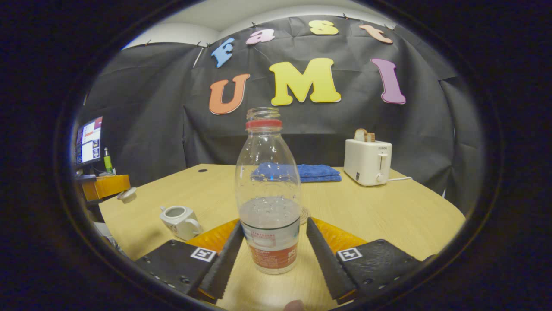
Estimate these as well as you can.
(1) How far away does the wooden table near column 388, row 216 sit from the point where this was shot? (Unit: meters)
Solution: Its depth is about 0.215 m.
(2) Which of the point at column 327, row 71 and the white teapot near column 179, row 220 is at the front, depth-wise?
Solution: Looks like the white teapot near column 179, row 220.
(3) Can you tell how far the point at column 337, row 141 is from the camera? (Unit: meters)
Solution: 0.583 m.
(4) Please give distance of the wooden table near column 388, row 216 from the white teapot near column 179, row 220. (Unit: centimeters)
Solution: Roughly 40.0 cm in a straight line.
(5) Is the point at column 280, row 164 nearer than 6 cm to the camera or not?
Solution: no
